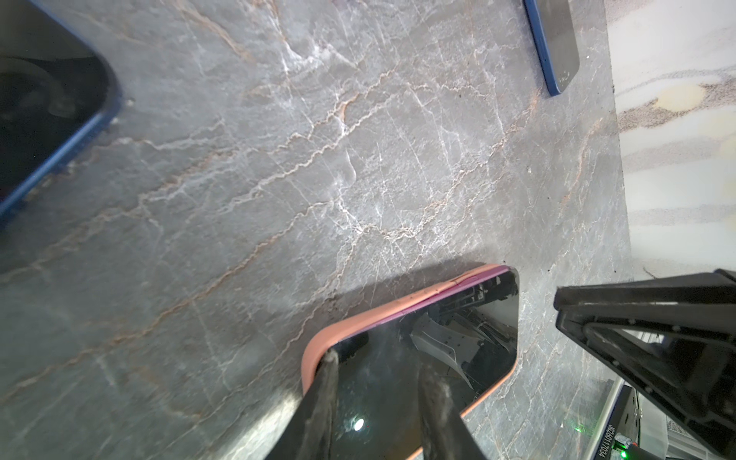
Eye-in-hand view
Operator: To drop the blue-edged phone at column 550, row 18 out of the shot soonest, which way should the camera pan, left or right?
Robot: left
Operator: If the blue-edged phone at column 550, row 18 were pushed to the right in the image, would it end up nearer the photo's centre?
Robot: no
